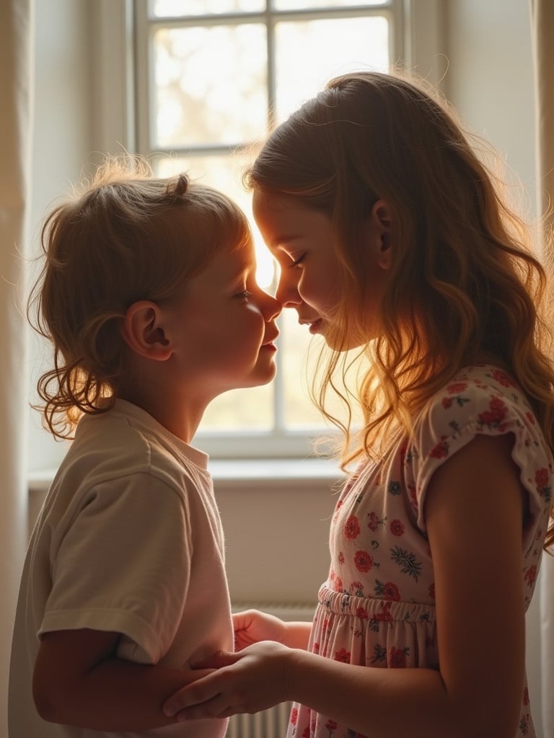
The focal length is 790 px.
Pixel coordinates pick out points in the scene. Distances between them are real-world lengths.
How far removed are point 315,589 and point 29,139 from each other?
3.88 ft

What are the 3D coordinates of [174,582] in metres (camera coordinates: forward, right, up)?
(0.80, -0.10, -0.22)

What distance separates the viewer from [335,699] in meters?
0.84

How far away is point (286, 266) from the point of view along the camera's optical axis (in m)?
1.12

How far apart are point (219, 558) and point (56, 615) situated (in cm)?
23

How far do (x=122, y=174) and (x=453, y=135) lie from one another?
0.47m

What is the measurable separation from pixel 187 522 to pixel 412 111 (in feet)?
1.89

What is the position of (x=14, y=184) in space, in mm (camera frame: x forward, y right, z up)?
(1626, -544, 381)

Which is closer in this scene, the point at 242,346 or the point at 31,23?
the point at 242,346

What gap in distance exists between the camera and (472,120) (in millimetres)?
1971

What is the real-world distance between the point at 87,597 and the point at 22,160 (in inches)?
44.4

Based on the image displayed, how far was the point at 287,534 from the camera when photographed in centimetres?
184

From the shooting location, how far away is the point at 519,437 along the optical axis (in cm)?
81

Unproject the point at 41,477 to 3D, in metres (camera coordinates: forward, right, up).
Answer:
(1.86, -0.56, -0.26)

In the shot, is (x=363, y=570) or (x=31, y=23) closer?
(x=363, y=570)

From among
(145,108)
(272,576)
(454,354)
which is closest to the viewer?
(454,354)

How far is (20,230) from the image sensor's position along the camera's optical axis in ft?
5.35

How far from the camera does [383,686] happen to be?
83cm

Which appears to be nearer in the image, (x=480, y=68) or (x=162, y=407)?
(x=162, y=407)

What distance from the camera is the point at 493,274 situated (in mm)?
960

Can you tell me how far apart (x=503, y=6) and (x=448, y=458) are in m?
1.46

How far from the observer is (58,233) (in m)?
1.01

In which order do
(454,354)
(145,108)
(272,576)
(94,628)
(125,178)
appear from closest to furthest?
1. (94,628)
2. (454,354)
3. (125,178)
4. (272,576)
5. (145,108)
